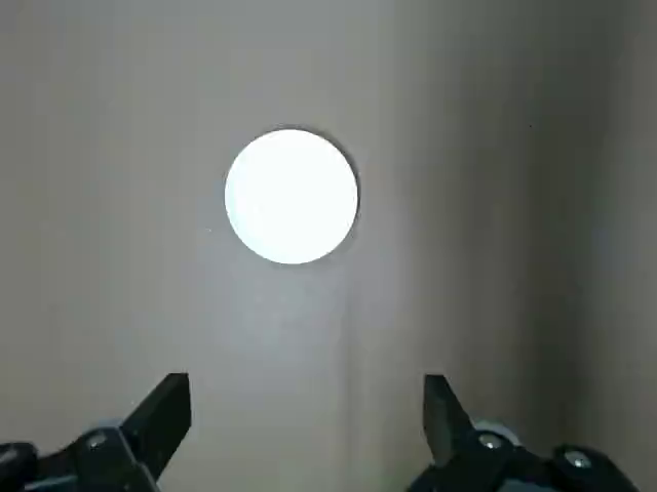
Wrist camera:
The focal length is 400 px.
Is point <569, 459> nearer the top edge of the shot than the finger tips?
no
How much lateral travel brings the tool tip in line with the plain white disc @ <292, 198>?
0.053 m left
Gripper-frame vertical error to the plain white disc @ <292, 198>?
0.074 m up
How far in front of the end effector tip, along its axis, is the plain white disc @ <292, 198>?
~0.422 m
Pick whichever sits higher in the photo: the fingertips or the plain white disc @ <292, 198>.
the plain white disc @ <292, 198>
